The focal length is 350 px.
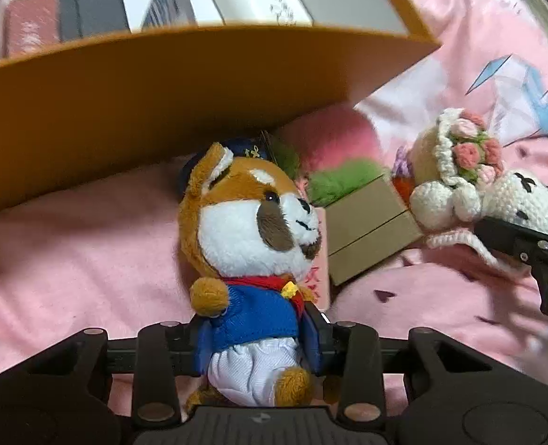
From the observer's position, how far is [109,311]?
0.515ft

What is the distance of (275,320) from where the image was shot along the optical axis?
126mm

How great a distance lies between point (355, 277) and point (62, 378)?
0.179m

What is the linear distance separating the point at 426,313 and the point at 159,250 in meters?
0.146

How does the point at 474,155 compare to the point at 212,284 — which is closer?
the point at 212,284

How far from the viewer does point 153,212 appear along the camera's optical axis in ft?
0.612

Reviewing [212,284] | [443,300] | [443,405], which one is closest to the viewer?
[443,405]

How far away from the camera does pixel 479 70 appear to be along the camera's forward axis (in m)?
0.253

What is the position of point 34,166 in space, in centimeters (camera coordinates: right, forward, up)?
(-10.6, 12.9, 2.5)

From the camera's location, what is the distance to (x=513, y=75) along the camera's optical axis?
242 millimetres

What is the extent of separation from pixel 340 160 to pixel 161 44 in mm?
139

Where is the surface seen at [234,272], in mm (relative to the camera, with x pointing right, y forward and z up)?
(-15, 134, -19)

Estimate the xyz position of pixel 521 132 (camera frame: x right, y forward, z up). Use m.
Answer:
(0.215, 0.242, 0.078)

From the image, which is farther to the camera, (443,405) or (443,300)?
(443,300)

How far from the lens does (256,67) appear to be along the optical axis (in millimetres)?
139

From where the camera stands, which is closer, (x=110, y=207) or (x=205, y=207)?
(x=205, y=207)

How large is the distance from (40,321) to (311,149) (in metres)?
0.182

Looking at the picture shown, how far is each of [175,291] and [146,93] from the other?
3.95 inches

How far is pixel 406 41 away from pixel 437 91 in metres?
0.138

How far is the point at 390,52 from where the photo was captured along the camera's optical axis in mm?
172

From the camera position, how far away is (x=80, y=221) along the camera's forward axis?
0.166 m

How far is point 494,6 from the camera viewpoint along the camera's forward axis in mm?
256

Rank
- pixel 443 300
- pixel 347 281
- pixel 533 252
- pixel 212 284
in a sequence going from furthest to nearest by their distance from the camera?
pixel 347 281 > pixel 443 300 > pixel 533 252 > pixel 212 284
